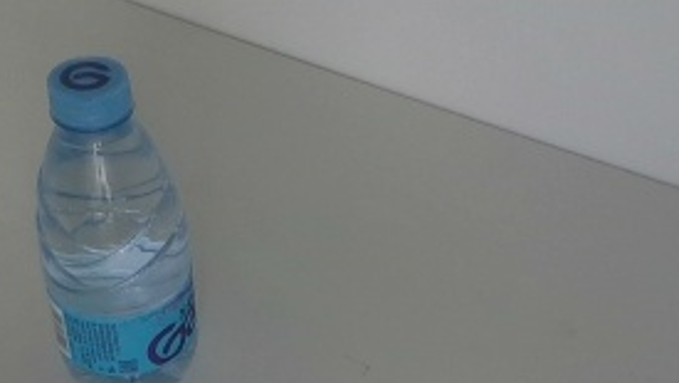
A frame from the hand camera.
If you stretched a string from the blue cap seen at (x=87, y=82) straight to the bottle seen at (x=109, y=216), how long would it be? Reply in plain English.
54 mm
How wide is the blue cap seen at (x=87, y=82), so I know how far to open the claw? Reply in plain English.
Maybe 30 mm.
Depth estimate for the bottle seen at (x=109, y=216), please. Reply in plain English.
Around 450 mm.
Tell me how far into the scene the blue cap seen at (x=87, y=82) sits, measured from the camera. Reply in plain English.
Close to 432 mm.
